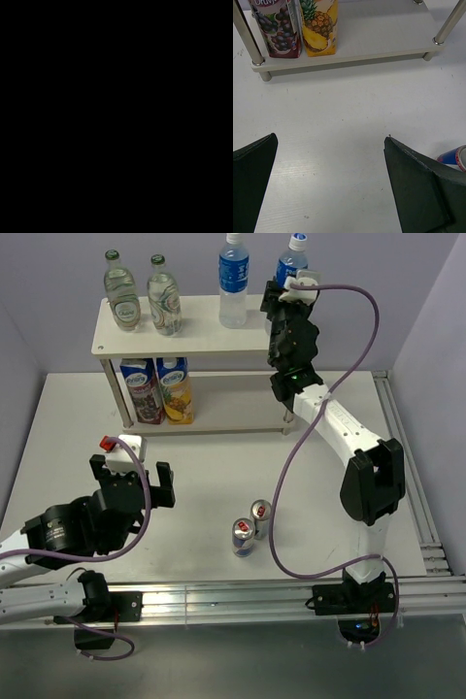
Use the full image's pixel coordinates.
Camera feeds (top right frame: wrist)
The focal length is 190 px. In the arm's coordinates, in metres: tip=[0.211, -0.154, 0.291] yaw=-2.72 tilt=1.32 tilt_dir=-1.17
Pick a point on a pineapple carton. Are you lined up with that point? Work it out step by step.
Pineapple carton: at (319, 25)
Going straight down, the gripper lands at: (323, 181)
Gap right in the picture ~ -0.023 m
Gap up in the picture ~ 0.270 m
Picture right, in the arm's axes = (cos(yaw), sin(yaw)) = (cos(-2.72), sin(-2.72)) = (-0.912, -0.409)
Picture up, in the arm's axes = (-sin(yaw), cos(yaw)) = (0.409, -0.912)
Move = gap right * picture right + gap up * picture up = -0.023 * (-0.912, -0.409) + 0.270 * (0.409, -0.912) = (0.131, -0.237) m
New position = tip + move = (0.211, -0.154) + (0.131, -0.237) = (0.342, -0.391) m
Length of the move = sqrt(0.131**2 + (-0.237)**2) = 0.271 m
Lined up (within 0.02 m)? 0.271 >= 0.02, so no
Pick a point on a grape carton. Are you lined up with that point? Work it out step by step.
Grape carton: at (277, 29)
Going straight down, the gripper lands at: (323, 181)
Gap right in the picture ~ -0.102 m
Gap up in the picture ~ 0.255 m
Picture right, in the arm's axes = (cos(yaw), sin(yaw)) = (cos(-2.72), sin(-2.72)) = (-0.912, -0.409)
Picture up, in the arm's axes = (-sin(yaw), cos(yaw)) = (0.409, -0.912)
Move = gap right * picture right + gap up * picture up = -0.102 * (-0.912, -0.409) + 0.255 * (0.409, -0.912) = (0.197, -0.191) m
New position = tip + move = (0.211, -0.154) + (0.197, -0.191) = (0.408, -0.345) m
Length of the move = sqrt(0.197**2 + (-0.191)**2) = 0.274 m
Lined up (within 0.02 m)? 0.274 >= 0.02, so no
